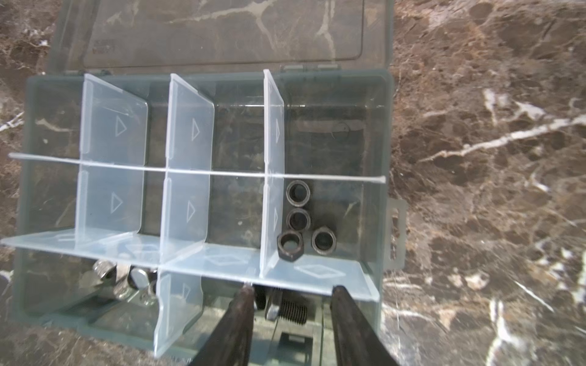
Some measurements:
the black nut at pixel column 290, row 240 horizontal offset from tool tip ... Left by 0.3 centimeters.
approach-axis distance from the jaw tips to the black nut at pixel column 290, row 240 ... 7.0 centimeters.
